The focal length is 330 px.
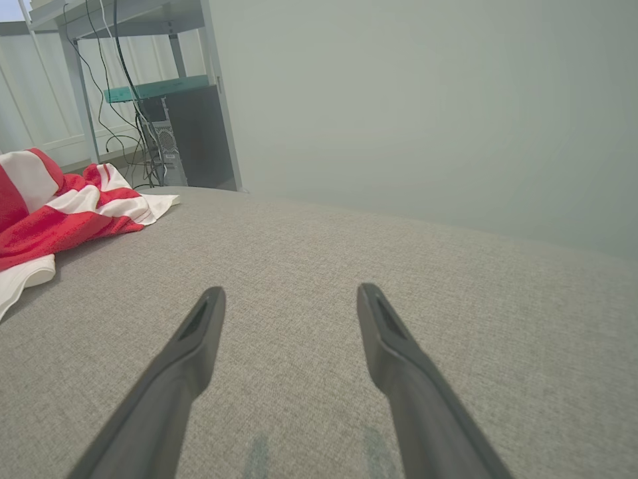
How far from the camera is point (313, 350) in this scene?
17.2 cm

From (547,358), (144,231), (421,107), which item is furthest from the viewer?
(421,107)

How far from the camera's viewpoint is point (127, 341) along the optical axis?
184mm

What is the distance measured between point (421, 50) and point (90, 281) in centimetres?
53.9

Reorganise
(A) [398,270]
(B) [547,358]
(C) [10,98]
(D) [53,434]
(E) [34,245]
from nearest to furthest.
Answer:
(D) [53,434] → (B) [547,358] → (A) [398,270] → (E) [34,245] → (C) [10,98]

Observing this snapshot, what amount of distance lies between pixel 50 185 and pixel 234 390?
28.9cm

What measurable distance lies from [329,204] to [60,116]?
2254 millimetres

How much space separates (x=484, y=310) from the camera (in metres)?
0.198

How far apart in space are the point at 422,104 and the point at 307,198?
0.304m

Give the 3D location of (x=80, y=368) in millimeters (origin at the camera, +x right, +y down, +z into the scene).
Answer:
(-136, 73, 168)

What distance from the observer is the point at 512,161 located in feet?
1.708

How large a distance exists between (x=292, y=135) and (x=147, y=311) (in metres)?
0.573

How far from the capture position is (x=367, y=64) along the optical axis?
1.882 feet

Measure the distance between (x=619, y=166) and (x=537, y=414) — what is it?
0.468 m

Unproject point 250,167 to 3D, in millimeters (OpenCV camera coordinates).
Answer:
(-173, -177, 820)

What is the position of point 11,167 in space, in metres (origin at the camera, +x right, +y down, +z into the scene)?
(-0.266, -0.063, 0.259)

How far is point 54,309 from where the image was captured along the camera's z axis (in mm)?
218

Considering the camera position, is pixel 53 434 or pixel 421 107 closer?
pixel 53 434

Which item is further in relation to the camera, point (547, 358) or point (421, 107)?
point (421, 107)

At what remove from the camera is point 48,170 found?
29.7cm

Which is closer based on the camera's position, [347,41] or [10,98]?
[347,41]

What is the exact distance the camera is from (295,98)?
0.671 meters

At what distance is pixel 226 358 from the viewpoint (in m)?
0.169
